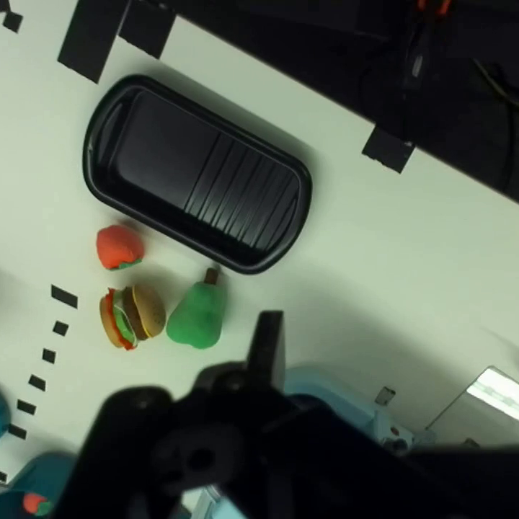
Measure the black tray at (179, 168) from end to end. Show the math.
Physical size: about 26.5 cm
Opposite edges: (91, 120), (298, 234)
Size in pixels = sqrt((298 - 91)^2 + (234 - 120)^2) = 236 px
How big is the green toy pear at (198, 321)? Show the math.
Physical size: about 8.3 cm
Opposite edges: (183, 343), (223, 287)
Size in pixels = sqrt((223 - 183)^2 + (343 - 287)^2) = 69 px
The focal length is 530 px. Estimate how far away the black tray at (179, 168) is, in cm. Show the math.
Depth = focal length * physical size / size in pixels = 530 * 26.5 / 236 = 59.5 cm
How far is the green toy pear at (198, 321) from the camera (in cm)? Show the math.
Depth = focal length * physical size / size in pixels = 530 * 8.3 / 69 = 63.8 cm
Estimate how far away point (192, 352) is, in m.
0.718
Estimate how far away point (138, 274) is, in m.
0.682
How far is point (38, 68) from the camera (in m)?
0.602
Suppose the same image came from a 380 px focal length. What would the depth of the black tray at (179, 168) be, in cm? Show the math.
Depth = focal length * physical size / size in pixels = 380 * 26.5 / 236 = 42.7 cm
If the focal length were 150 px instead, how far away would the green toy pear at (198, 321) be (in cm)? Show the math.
Depth = focal length * physical size / size in pixels = 150 * 8.3 / 69 = 18.0 cm
